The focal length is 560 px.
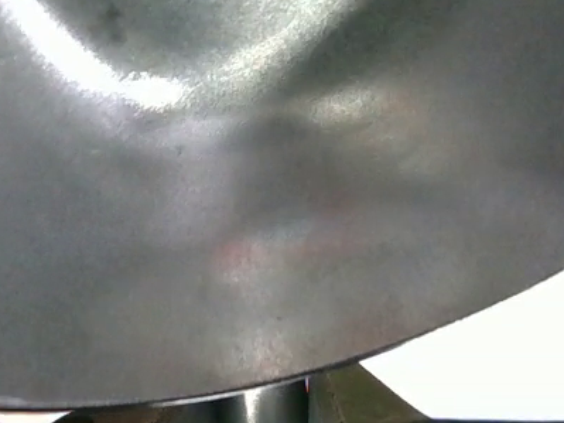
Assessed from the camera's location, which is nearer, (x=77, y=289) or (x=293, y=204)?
(x=77, y=289)

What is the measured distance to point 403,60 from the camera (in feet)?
0.400

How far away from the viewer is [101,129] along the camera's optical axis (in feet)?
0.375

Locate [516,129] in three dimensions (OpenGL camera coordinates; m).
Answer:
(0.047, 0.016, -0.113)

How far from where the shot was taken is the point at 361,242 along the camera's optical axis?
11.4 centimetres

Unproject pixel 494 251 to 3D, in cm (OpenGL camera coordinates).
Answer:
(4.0, -0.8, -10.5)

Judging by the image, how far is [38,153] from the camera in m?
0.106

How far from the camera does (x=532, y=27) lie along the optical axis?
0.113 meters

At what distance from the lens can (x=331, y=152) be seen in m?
0.123

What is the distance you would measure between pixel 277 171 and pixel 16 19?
57mm

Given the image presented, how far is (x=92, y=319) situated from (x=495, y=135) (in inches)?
3.36

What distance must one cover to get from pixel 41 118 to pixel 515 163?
3.64 inches

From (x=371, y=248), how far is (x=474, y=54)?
46mm

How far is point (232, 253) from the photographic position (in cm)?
11.3

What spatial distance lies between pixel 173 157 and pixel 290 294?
0.039m

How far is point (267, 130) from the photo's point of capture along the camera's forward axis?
0.124 meters

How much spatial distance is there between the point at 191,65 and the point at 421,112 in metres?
0.050

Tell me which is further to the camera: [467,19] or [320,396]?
[467,19]

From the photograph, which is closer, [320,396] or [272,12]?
[320,396]

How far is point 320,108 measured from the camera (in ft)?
0.410

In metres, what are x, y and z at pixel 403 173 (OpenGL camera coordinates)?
(0.026, 0.008, -0.118)
